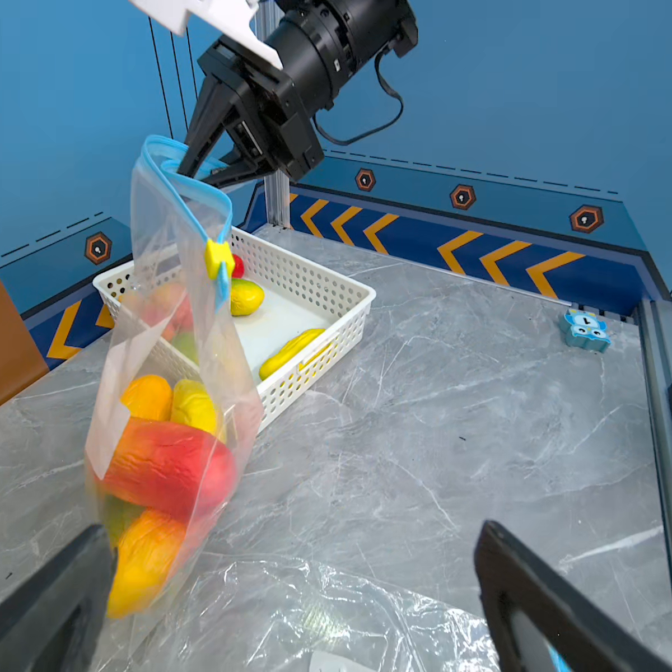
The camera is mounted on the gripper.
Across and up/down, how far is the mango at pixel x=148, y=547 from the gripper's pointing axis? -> 102 mm to the left / 156 mm down
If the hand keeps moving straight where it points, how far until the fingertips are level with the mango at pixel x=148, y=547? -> 107 mm
